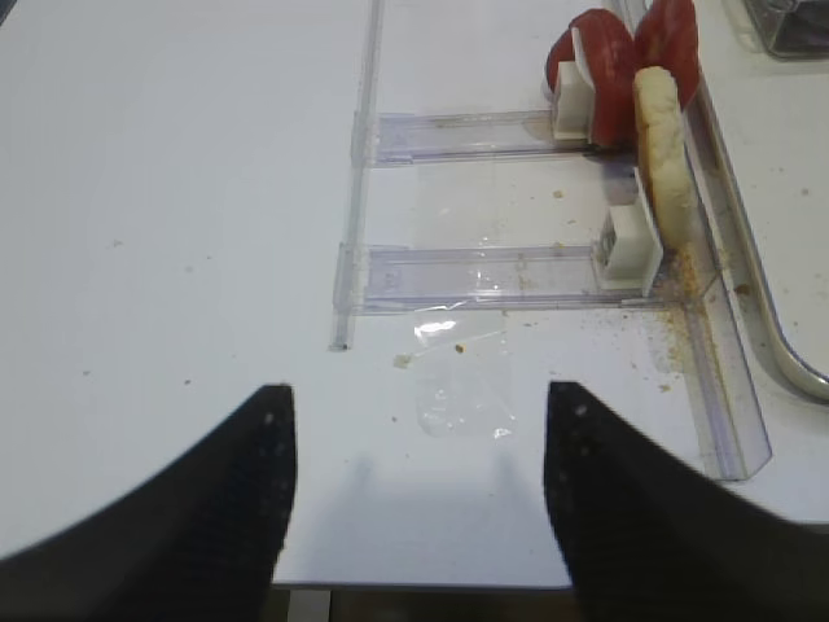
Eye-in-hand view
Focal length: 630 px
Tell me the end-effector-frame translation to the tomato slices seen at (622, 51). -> Right 10.9 centimeters / up 6.0 centimeters / forward 24.9 centimeters
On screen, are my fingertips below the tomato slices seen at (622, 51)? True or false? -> True
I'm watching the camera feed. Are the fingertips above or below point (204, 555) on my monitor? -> Above
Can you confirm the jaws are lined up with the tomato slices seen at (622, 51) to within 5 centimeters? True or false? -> False
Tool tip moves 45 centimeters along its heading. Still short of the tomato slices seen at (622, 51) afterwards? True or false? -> False
